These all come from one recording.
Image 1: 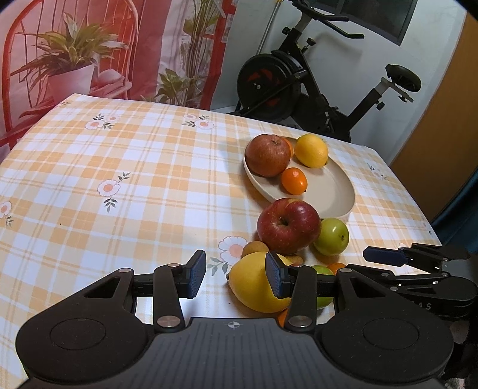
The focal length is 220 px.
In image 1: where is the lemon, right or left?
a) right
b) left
a)
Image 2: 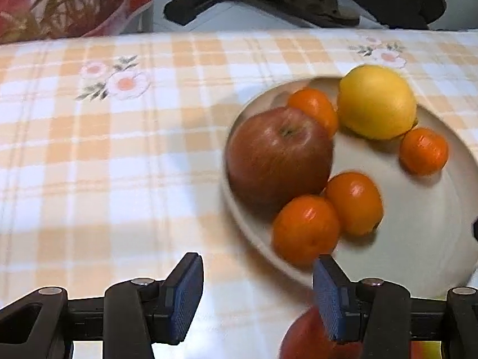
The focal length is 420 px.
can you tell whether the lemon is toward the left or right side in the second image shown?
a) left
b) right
b)
